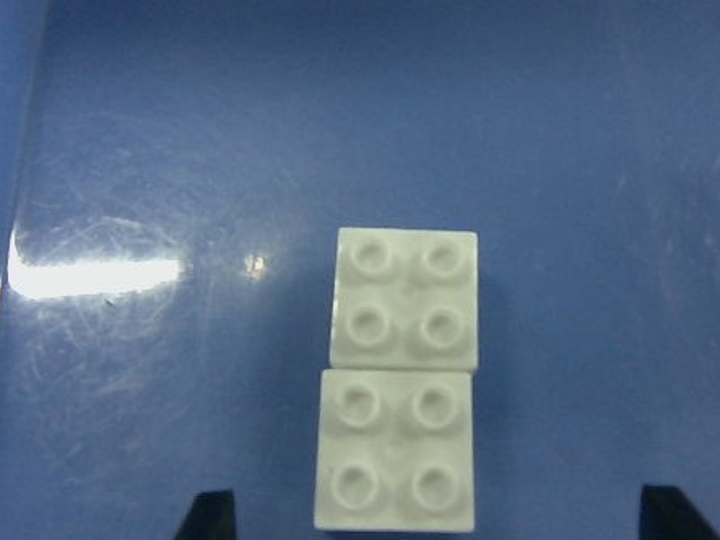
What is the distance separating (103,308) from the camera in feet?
0.619

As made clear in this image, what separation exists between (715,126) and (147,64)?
15.9 cm

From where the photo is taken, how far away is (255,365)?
0.183 m

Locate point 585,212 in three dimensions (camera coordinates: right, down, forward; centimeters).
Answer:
(5.9, -1.5, 19.5)

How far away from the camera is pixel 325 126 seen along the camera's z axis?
206mm

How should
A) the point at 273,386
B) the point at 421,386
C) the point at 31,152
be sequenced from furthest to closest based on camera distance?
the point at 31,152 → the point at 273,386 → the point at 421,386

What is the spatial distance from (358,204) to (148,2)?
3.55 inches

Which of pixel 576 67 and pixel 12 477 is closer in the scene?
pixel 12 477

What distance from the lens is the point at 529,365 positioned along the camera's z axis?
0.182 metres

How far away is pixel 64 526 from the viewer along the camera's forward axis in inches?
6.75

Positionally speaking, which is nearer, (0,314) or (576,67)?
(0,314)

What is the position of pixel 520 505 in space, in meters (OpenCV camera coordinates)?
(0.036, 0.053, 0.171)

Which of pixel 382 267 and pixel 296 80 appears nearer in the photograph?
pixel 382 267

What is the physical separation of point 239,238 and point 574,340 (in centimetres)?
8.8

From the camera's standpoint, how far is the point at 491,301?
7.39 inches

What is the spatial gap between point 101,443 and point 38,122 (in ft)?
0.296

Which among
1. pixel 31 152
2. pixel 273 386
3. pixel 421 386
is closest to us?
pixel 421 386

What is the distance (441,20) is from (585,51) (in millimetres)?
42

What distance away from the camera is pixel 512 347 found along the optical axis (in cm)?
18.4

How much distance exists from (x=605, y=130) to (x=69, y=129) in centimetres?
14.6

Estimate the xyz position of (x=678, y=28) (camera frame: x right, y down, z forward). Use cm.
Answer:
(9.2, -7.0, 21.5)

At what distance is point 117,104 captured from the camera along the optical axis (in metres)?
0.209

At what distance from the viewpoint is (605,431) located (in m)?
0.176
